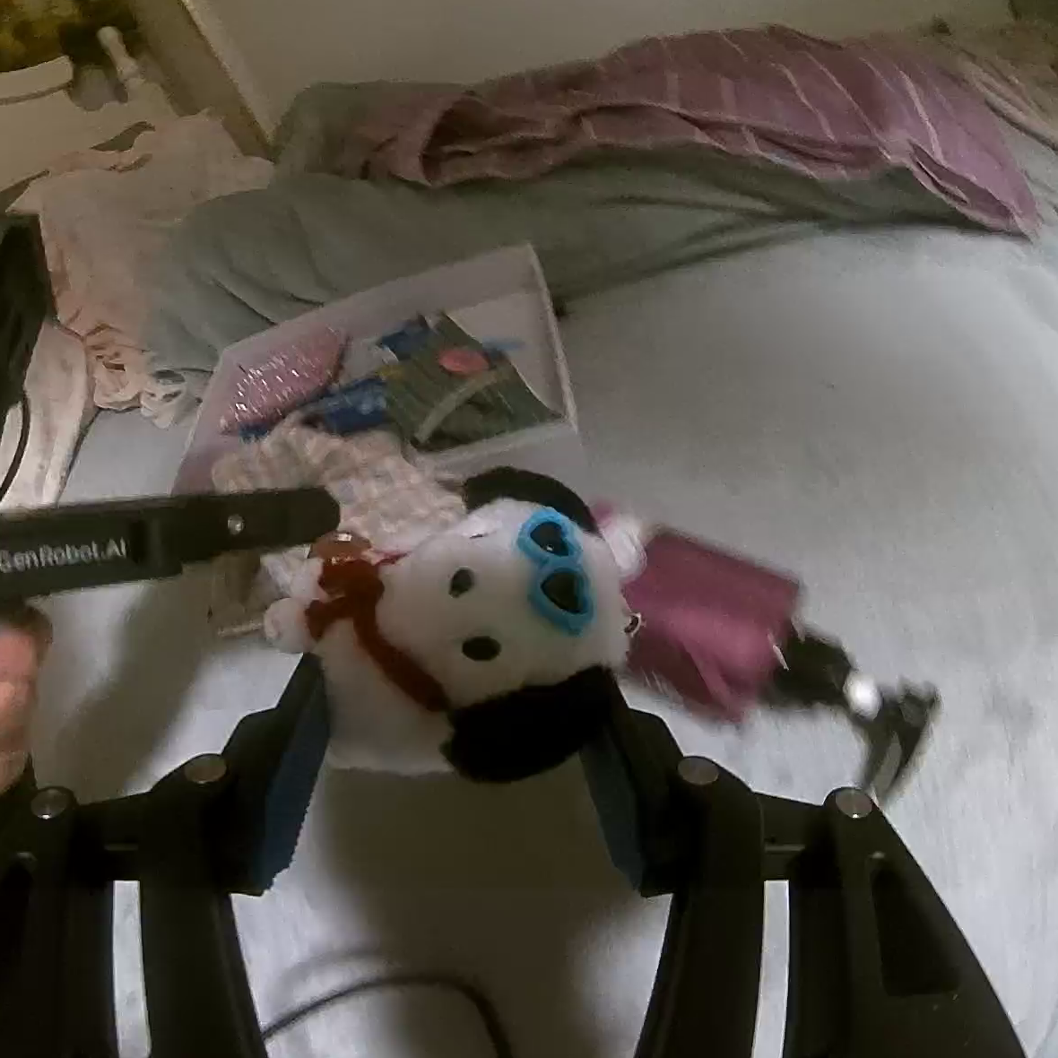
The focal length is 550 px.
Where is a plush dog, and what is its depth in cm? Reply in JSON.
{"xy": [465, 653], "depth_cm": 9.7}
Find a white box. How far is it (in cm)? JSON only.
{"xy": [496, 296], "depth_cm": 39.0}
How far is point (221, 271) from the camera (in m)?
0.435
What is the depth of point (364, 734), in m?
0.105
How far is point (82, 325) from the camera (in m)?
0.656
